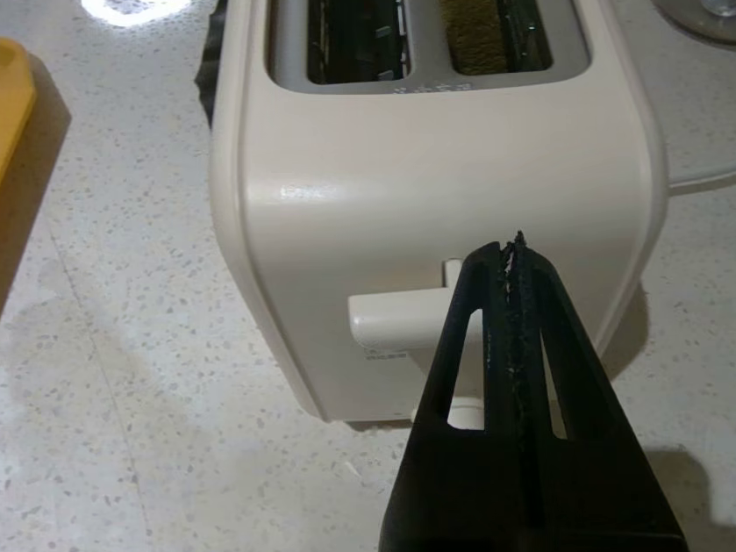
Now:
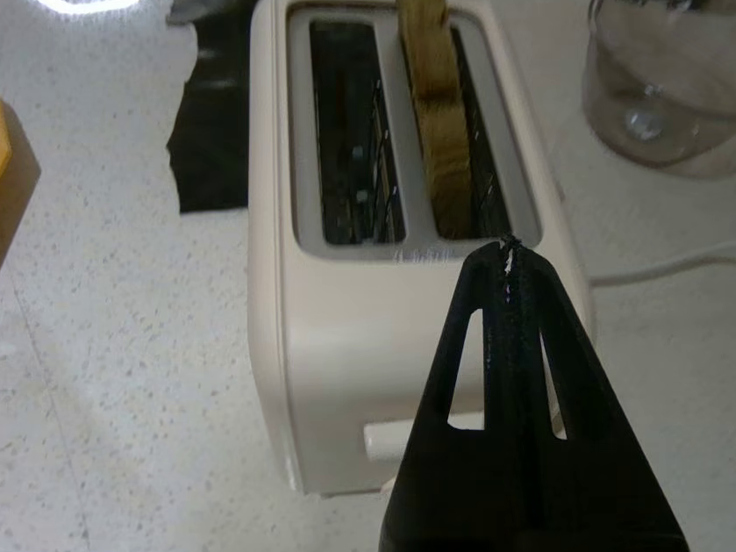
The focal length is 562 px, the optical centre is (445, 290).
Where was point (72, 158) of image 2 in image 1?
[101, 101]
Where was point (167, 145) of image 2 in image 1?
[196, 79]
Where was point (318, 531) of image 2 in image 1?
[384, 467]
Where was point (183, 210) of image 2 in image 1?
hidden
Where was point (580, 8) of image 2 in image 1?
out of view
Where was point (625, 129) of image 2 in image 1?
[701, 8]
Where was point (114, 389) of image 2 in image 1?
[156, 328]
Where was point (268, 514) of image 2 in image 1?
[327, 451]
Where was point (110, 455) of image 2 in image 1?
[156, 396]
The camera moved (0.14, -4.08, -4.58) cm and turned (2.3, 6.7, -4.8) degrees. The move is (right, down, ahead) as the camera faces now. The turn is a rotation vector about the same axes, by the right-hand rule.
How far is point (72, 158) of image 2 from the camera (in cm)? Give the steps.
Same point in image 1: (101, 101)
Lens distortion: small
Corrected for the turn = (101, 101) rotated by (-2.3, -6.7, 4.8) degrees = (27, 79)
Disparity in y = 79 − 158 = -79 px
Pixels from centre = 79 − 290 = -211 px
Depth = (focal length × move down − pixels from centre × move ahead) / disparity = (562 × (-4.08) − (-211) × (-4.58)) / (-79) = (-2292.96 − 966.38) / (-79) = -3259.34 / (-79) = 41.3 cm
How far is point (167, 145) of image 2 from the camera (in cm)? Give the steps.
Same point in image 1: (196, 79)
Lens distortion: small
Corrected for the turn = (196, 79) rotated by (-2.3, -6.7, 4.8) degrees = (136, 69)
Disparity in y = 69 − 145 = -76 px
Pixels from centre = 69 − 290 = -221 px
Depth = (focal length × move down − pixels from centre × move ahead) / disparity = (562 × (-4.08) − (-221) × (-4.58)) / (-76) = (-2292.96 − 1012.18) / (-76) = -3305.14 / (-76) = 43.5 cm
